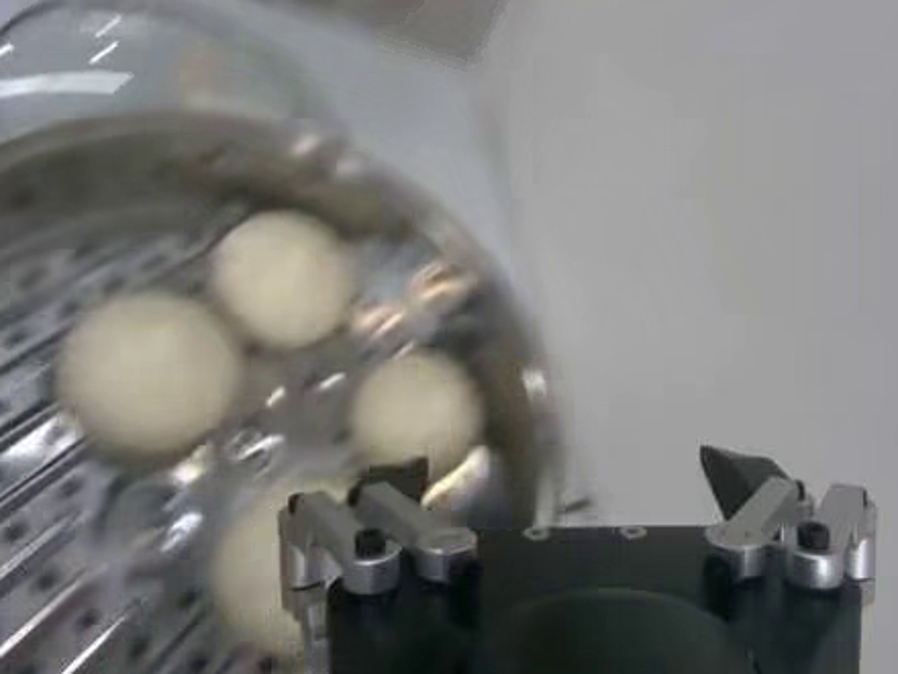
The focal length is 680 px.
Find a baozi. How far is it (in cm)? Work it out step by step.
Location: (150, 370)
Endpoints: (100, 308), (198, 439)
Size in pixels = √((198 − 100)² + (439 − 308)²) = 164 px
Actual size ≈ 7.4 cm
Distance = focal length × actual size / size in pixels = 680 × 7.4 / 164 = 30.7 cm
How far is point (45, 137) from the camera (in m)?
0.290
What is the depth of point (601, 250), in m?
0.681
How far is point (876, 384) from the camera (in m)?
0.459
